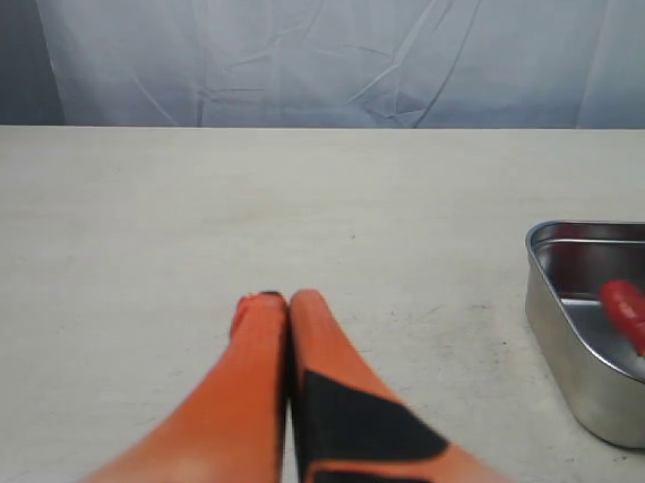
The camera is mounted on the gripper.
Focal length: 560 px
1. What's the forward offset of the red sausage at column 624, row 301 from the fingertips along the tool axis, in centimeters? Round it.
~22 cm
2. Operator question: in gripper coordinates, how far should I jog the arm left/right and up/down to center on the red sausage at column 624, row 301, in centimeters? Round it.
Right: 22 cm / down: 13 cm
